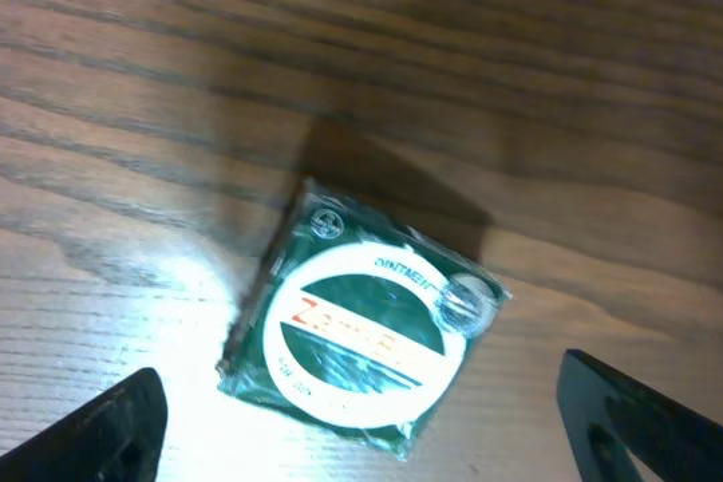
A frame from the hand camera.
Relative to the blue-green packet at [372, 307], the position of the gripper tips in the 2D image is lower.
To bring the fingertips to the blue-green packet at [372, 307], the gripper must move 0.006 m to the right, 0.006 m up and 0.027 m forward.
